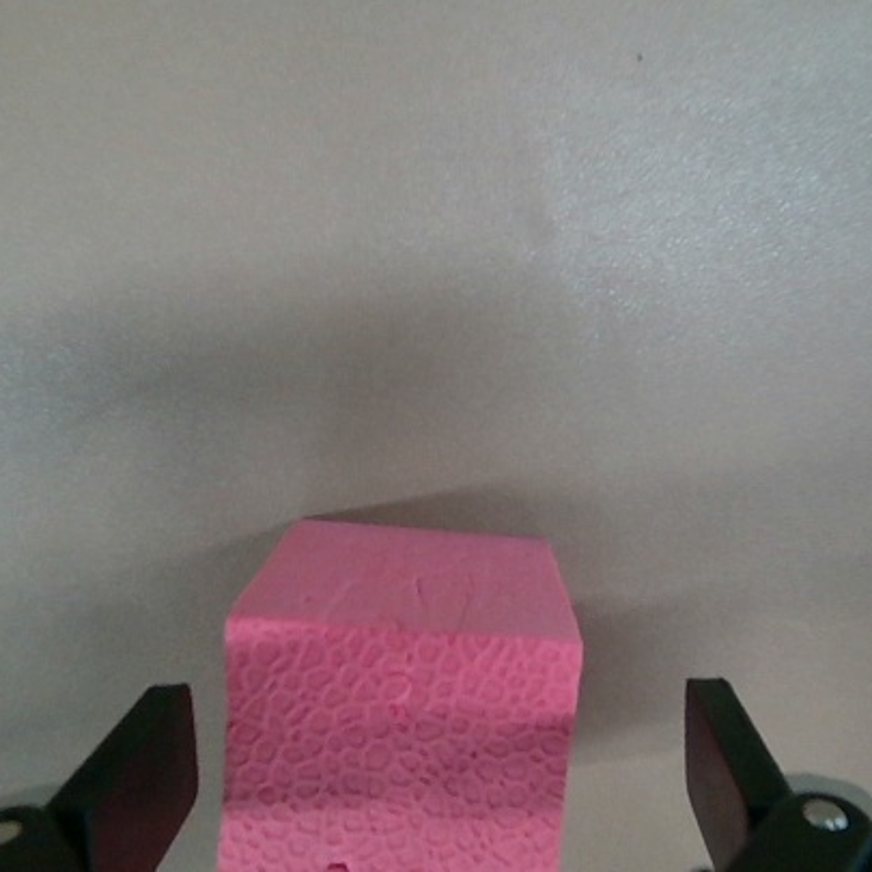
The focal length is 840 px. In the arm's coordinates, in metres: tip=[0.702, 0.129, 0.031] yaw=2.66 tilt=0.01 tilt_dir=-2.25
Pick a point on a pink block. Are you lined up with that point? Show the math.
Pink block: at (408, 659)
Where the gripper would land: (441, 696)
Error right in the image ≈ -0.004 m
Error up in the image ≈ 0.018 m
Image right, in the arm's axes = (cos(yaw), sin(yaw)) = (cos(2.66), sin(2.66)) = (-0.886, 0.463)
Image up, in the arm's axes = (-sin(yaw), cos(yaw)) = (-0.463, -0.886)
Move = error right × image right + error up × image up = -0.004 × (-0.886, 0.463) + 0.018 × (-0.463, -0.886) = (-0.005, -0.018) m
Goal = tip + move = (0.702, 0.129) + (-0.005, -0.018) = (0.697, 0.111) m
Length of the move = √((-0.005)² + (-0.018)²) = 0.019 m
Lined up (within 0.02 m)? 0.019 < 0.02, so yes
